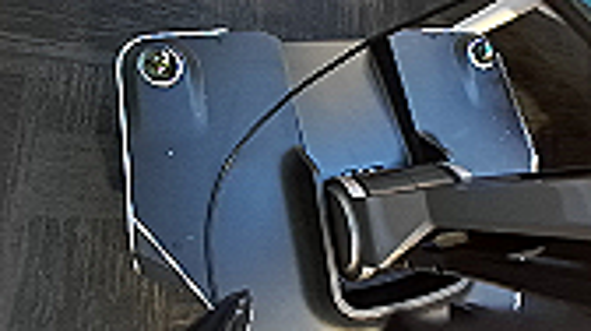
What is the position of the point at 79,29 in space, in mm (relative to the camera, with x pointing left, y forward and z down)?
(440, 649, -299)

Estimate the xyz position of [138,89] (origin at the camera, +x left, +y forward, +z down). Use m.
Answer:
(0.197, 0.406, -0.109)

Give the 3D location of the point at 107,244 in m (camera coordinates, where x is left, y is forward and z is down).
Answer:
(0.364, 0.621, 0.139)

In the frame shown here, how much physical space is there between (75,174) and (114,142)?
0.094 m

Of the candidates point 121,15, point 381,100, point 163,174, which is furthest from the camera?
point 121,15

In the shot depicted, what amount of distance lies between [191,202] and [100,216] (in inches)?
13.66

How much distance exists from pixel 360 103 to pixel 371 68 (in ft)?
0.234

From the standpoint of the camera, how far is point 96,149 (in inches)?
24.99

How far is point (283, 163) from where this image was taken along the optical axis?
425 mm

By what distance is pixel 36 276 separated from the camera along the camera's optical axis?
586mm

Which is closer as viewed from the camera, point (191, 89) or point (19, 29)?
point (191, 89)

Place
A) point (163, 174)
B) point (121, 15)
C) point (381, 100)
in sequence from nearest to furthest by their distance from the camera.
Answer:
point (163, 174) → point (381, 100) → point (121, 15)

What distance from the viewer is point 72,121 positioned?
629mm

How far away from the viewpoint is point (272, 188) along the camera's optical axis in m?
0.416

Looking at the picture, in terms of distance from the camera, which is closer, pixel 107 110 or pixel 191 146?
pixel 191 146

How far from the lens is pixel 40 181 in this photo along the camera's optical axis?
23.81 inches

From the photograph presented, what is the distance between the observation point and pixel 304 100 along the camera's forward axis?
0.483 meters

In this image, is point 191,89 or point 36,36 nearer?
point 191,89

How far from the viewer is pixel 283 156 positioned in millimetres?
428

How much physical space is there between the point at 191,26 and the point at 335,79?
0.400m

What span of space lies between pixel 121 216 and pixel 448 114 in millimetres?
643

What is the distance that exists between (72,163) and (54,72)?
0.190 meters

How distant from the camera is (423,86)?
529 millimetres
